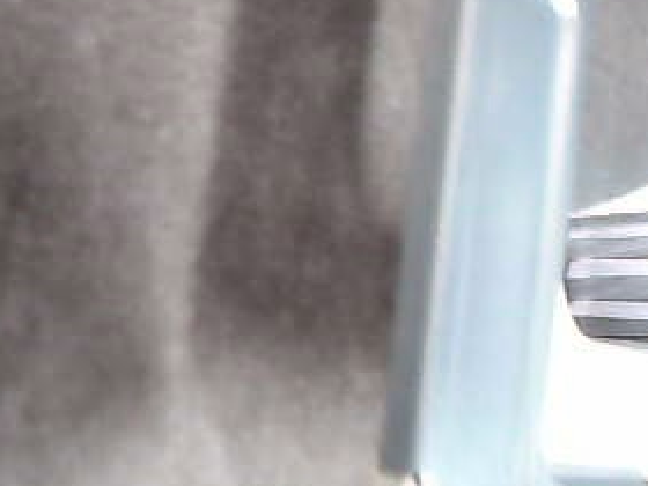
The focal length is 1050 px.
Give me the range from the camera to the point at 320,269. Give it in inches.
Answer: 7.1
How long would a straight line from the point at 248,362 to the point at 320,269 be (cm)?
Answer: 2.2
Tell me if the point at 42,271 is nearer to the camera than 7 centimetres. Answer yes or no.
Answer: No.
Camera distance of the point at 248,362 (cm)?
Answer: 16.9
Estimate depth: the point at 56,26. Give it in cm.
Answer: 14.1
